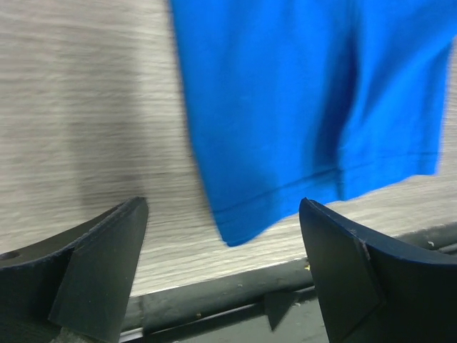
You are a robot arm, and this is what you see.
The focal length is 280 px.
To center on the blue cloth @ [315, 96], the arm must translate right.
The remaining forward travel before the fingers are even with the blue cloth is 6.5 cm.
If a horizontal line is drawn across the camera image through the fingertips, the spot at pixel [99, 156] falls above it.
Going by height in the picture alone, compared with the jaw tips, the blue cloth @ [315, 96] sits higher.
